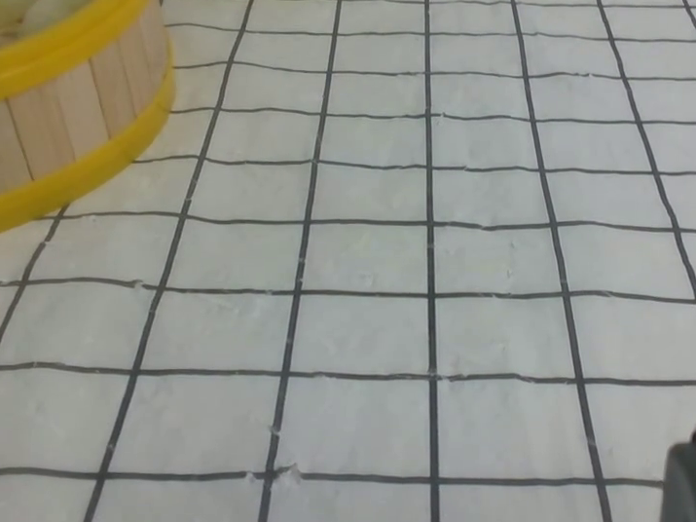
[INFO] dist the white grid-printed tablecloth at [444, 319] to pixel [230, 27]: 23.6 cm
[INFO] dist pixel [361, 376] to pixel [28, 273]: 12.9 cm
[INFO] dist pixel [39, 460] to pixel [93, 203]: 12.3 cm
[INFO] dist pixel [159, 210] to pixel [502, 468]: 17.2 cm
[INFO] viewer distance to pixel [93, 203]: 35.3 cm
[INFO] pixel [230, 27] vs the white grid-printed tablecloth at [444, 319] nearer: the white grid-printed tablecloth at [444, 319]
